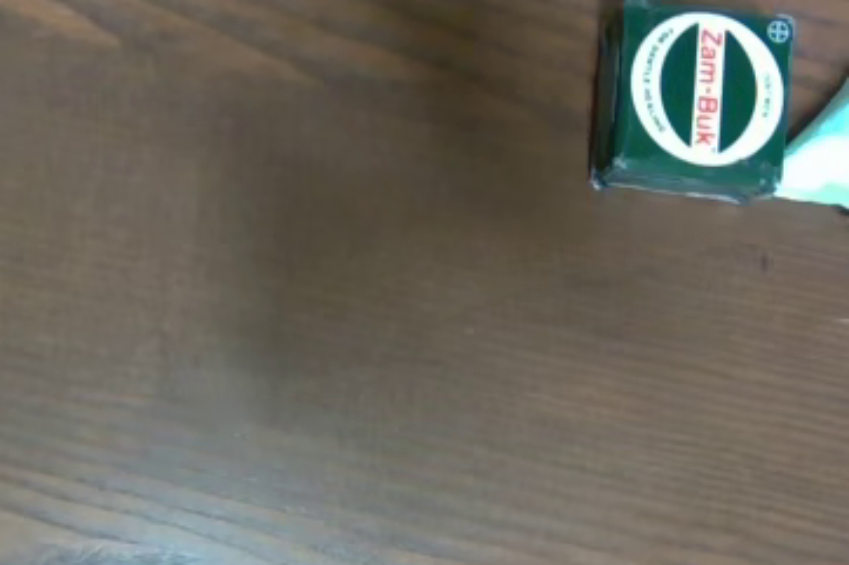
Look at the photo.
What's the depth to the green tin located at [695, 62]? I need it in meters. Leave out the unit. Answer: 0.265
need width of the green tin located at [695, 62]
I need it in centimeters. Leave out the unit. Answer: 6.4
